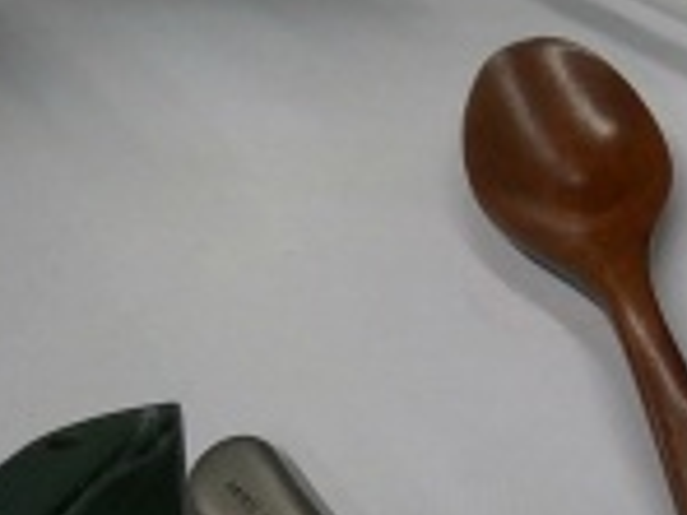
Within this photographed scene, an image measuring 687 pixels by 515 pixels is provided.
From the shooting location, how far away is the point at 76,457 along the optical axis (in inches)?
3.14

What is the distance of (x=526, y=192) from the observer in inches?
7.72

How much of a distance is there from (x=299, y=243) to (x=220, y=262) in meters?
0.018

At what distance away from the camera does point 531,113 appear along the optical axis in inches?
8.03

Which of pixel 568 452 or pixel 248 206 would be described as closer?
pixel 568 452

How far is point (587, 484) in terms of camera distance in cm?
15.9

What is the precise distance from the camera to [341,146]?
9.95 inches

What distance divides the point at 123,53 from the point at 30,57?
0.102 feet

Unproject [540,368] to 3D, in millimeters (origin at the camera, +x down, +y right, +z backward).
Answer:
(20, 36, -181)

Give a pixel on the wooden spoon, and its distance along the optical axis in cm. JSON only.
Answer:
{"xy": [661, 368], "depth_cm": 16.2}

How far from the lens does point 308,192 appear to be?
24.2 cm

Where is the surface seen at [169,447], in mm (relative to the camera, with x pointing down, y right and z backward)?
(15, -13, -84)

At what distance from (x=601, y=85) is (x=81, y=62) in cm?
17.2

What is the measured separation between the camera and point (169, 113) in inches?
11.25

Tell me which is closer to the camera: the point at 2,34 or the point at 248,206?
the point at 248,206

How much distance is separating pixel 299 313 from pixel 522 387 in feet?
0.175

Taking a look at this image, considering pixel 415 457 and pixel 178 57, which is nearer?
pixel 415 457

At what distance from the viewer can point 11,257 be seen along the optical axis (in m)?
0.257
